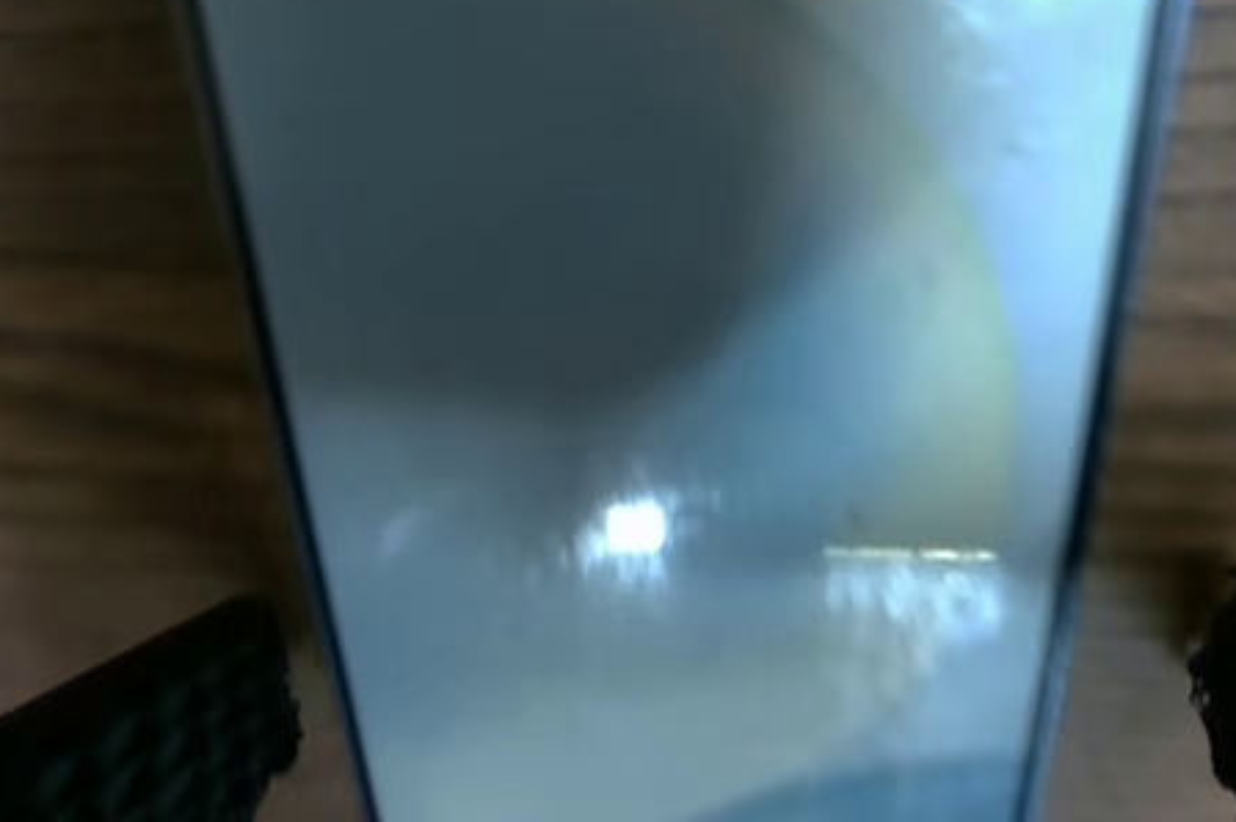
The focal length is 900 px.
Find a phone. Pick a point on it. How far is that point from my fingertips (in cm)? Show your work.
Where the fingertips would meet: at (713, 644), depth ~ 9.5 cm
Phone: at (685, 100), depth ~ 7.4 cm
Ahead = object depth - fingertip depth = 7.4 - 9.5 = -2.1 cm
Right of the fingertips ~ -0.2 cm
Down from the fingertips ~ -5.3 cm
Distance = sqrt(ahead**2 + right**2 + down**2) = sqrt((-2.1)**2 + (-0.2)**2 + (-5.3)**2) = 5.7 cm
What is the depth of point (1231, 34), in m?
0.075
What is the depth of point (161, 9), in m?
0.075
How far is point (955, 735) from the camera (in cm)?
10.0
